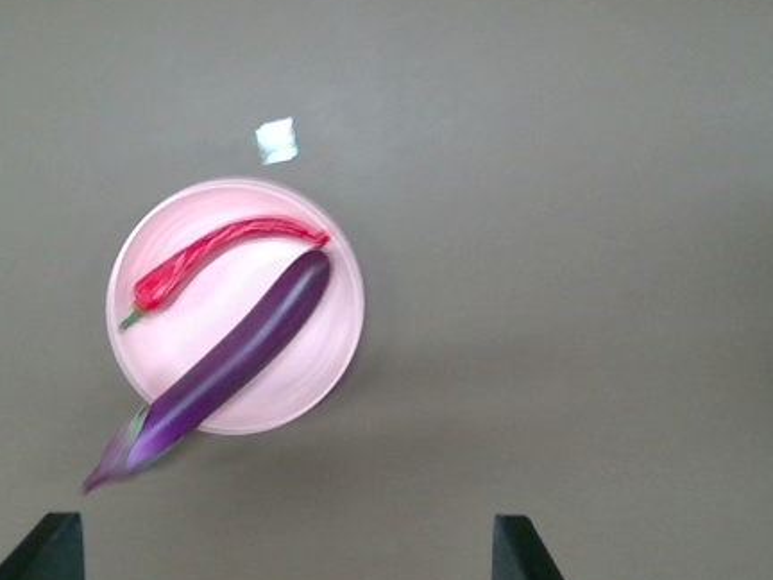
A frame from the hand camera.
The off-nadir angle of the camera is 7 degrees.
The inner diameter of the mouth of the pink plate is 0.187 m.
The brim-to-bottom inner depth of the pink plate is 0.019 m.
